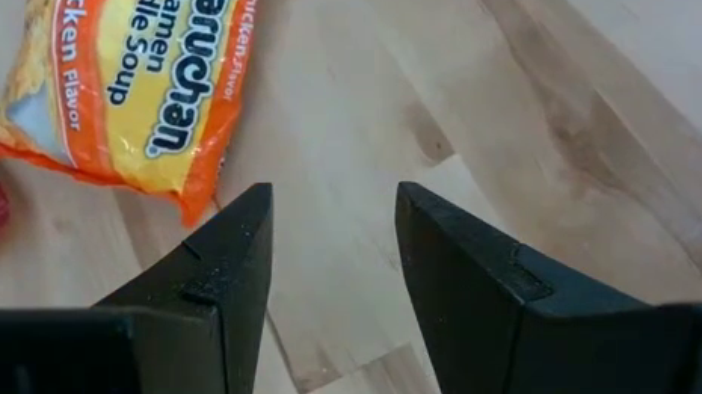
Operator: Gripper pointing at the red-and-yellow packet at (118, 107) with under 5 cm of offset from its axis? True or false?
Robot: False.
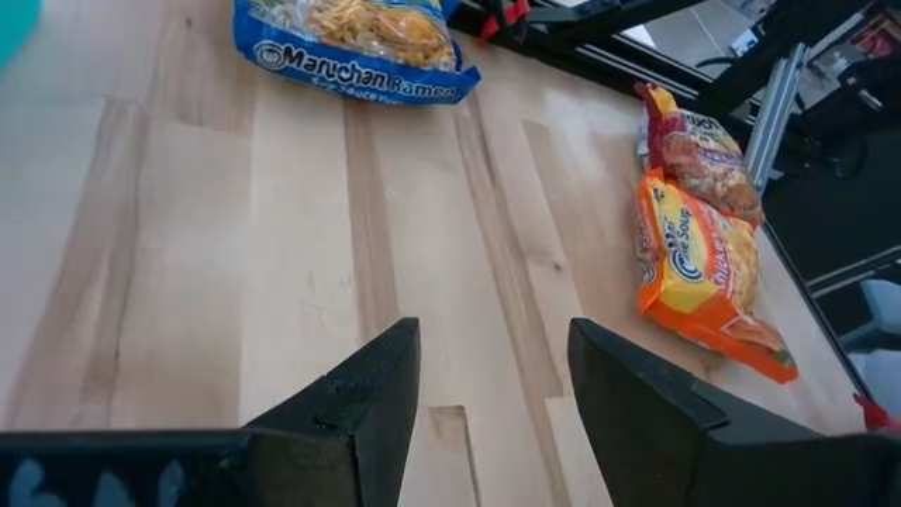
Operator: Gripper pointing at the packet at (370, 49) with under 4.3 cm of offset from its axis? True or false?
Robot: False.
